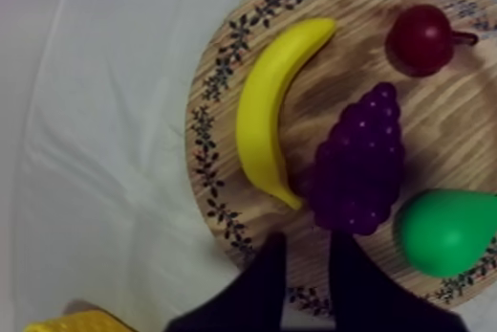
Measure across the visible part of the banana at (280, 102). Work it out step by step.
Physical span: about 13.6 cm
Edges: (263, 191), (295, 24)
Span in the image = sqrt((295 - 263)^2 + (191 - 24)^2) = 170 px
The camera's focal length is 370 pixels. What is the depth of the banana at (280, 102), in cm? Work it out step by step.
Distance from the camera = focal length * physical span / span in the image = 370 * 13.6 / 170 = 29.6 cm
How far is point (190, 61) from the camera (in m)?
0.33
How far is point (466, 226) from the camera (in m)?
0.24
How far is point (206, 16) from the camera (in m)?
0.32
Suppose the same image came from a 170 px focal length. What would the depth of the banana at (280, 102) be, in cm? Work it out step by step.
Distance from the camera = focal length * physical span / span in the image = 170 * 13.6 / 170 = 13.6 cm
